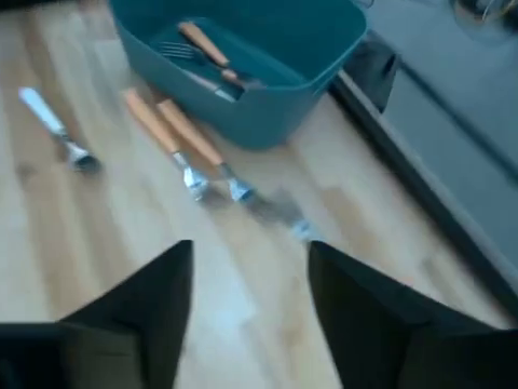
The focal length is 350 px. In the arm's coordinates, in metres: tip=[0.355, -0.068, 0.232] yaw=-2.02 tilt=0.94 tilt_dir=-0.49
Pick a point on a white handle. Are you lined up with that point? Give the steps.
White handle: at (31, 97)
Where the gripper would land if lowered straight down: (215, 360)
Offset right in the picture ≈ -0.228 m
Offset up in the picture ≈ 0.283 m
Picture right, in the arm's axes = (cos(yaw), sin(yaw)) = (cos(-2.02), sin(-2.02)) = (-0.434, -0.901)
Picture up, in the arm's axes = (-sin(yaw), cos(yaw)) = (0.901, -0.434)
Move = offset right × picture right + offset up × picture up = -0.228 × (-0.434, -0.901) + 0.283 × (0.901, -0.434) = (0.354, 0.083) m
Goal = tip + move = (0.355, -0.068) + (0.354, 0.083) = (0.709, 0.015) m
Length of the move = √(0.354² + 0.083²) = 0.364 m
Lined up (within 0.02 m)? 0.364 ≥ 0.02, so no
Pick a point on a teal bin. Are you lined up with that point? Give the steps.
Teal bin: at (287, 41)
Where the gripper would land if lowered straight down: (215, 360)
Offset right in the picture ≈ 0.089 m
Offset up in the picture ≈ 0.382 m
Picture right, in the arm's axes = (cos(yaw), sin(yaw)) = (cos(-2.02), sin(-2.02)) = (-0.434, -0.901)
Picture up, in the arm's axes = (-sin(yaw), cos(yaw)) = (0.901, -0.434)
Move = offset right × picture right + offset up × picture up = 0.089 × (-0.434, -0.901) + 0.382 × (0.901, -0.434) = (0.306, -0.246) m
Goal = tip + move = (0.355, -0.068) + (0.306, -0.246) = (0.661, -0.314) m
Length of the move = √(0.306² + (-0.246)²) = 0.393 m
Lined up (within 0.02 m)? 0.393 ≥ 0.02, so no
